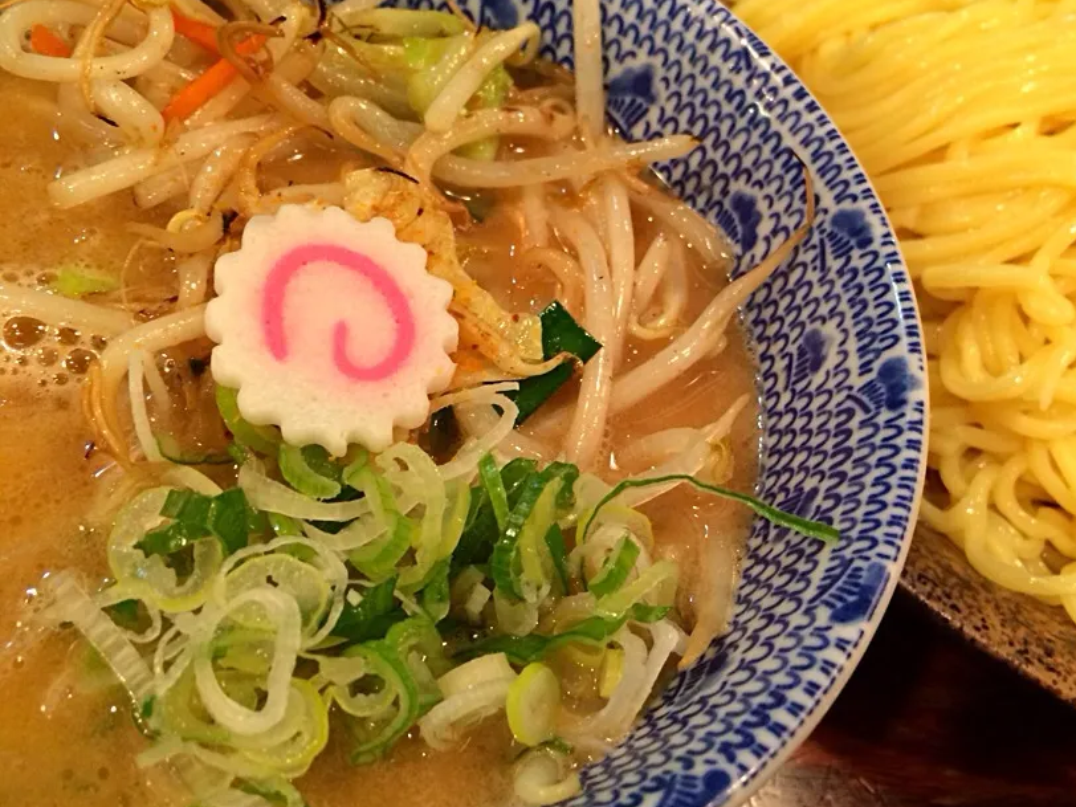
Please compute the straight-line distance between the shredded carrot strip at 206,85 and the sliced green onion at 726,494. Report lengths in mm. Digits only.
128

